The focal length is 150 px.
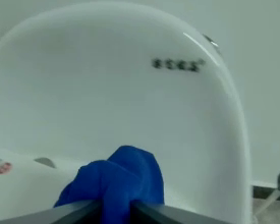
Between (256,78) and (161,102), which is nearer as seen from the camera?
(161,102)

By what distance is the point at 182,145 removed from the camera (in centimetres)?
15.9

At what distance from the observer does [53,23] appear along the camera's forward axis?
0.489 feet

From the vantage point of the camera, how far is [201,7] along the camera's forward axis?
0.968 feet

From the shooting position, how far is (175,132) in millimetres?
159

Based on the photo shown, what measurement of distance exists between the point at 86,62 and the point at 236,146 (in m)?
0.174

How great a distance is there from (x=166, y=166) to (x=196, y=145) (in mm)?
41

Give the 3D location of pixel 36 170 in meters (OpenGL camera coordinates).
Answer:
(-0.126, -0.071, -0.153)

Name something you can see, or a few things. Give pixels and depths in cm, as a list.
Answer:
- cloth (112, 212): 9.0 cm

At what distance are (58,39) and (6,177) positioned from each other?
18.2 cm

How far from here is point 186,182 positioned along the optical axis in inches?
6.39

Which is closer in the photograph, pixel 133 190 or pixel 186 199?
pixel 133 190

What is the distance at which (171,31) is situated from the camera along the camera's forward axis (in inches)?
5.50

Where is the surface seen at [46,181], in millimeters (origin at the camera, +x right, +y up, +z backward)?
(-106, -80, -145)

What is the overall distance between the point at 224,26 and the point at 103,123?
327 millimetres

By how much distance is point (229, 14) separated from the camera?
291 mm

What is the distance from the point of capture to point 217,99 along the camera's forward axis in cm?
14.0
